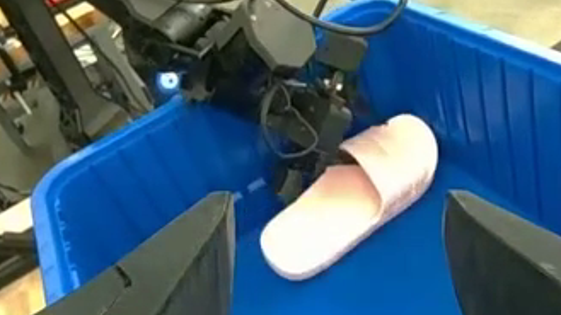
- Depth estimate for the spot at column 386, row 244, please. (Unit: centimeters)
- It's roughly 61.9cm from the lens.
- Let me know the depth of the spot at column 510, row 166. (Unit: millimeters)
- Roughly 565mm from the viewpoint.
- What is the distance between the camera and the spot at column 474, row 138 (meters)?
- It's about 0.598m away.
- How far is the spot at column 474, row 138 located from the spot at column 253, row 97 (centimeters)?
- About 24.8cm, straight-line.
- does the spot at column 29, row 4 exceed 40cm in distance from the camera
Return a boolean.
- True
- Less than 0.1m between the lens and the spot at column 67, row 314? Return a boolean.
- True
